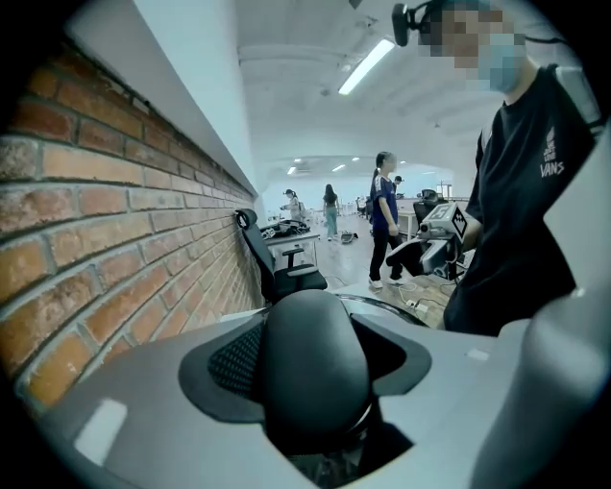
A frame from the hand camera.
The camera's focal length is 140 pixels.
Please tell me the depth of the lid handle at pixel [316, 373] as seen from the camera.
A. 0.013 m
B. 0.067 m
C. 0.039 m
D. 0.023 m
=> B
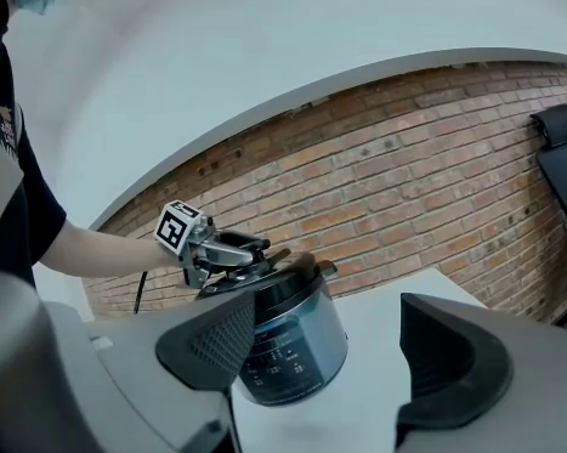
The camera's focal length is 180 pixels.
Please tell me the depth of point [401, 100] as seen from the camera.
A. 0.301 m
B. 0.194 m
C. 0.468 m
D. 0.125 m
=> C
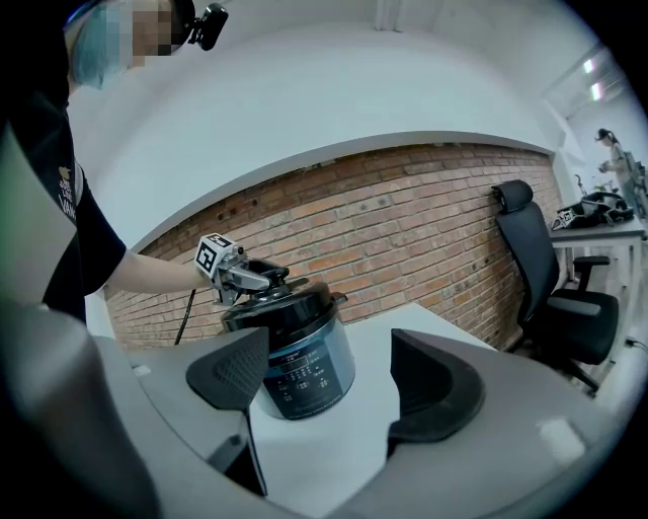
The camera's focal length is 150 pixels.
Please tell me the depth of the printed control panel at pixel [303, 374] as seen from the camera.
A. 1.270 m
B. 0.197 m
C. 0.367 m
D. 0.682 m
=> B
